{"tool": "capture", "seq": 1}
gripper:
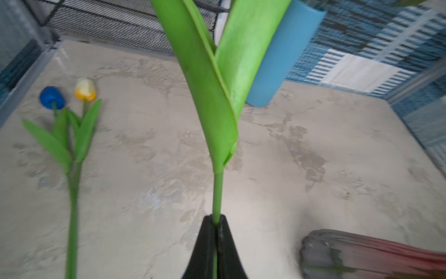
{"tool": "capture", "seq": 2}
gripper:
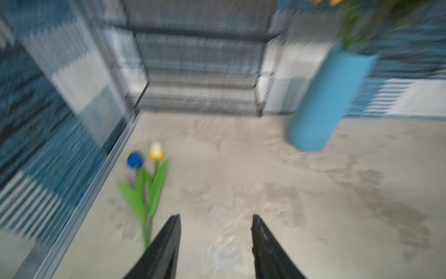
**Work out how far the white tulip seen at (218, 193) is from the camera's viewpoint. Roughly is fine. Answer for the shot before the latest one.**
It's about 8 centimeters away.

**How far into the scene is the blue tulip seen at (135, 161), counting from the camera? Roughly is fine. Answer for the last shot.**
36 centimeters, roughly.

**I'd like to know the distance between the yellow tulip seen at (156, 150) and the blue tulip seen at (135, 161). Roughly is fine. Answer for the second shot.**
It comes to 5 centimeters.

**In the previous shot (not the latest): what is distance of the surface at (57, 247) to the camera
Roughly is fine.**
About 21 centimeters.

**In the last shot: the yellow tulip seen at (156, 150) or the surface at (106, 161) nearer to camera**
The yellow tulip seen at (156, 150), it seems.

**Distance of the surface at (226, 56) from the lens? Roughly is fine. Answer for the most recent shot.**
It's roughly 41 centimeters from the lens.

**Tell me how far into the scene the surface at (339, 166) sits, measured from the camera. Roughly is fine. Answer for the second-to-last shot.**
Roughly 40 centimeters from the viewpoint.

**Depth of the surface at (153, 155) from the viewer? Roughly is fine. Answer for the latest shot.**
About 38 centimeters from the camera.

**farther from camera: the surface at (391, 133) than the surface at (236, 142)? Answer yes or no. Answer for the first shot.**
yes

